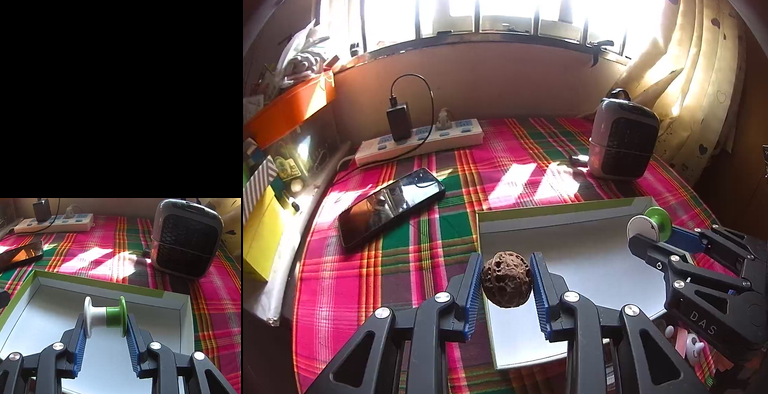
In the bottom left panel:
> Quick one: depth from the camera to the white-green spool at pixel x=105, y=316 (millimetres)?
roughly 106 mm
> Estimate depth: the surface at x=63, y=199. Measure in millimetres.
roughly 411 mm
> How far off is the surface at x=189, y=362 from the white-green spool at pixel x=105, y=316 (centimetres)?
roughly 6.5 cm
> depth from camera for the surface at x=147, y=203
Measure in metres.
roughly 0.404 m
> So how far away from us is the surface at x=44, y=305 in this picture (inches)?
roughly 7.9 in
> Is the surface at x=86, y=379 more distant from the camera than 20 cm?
no
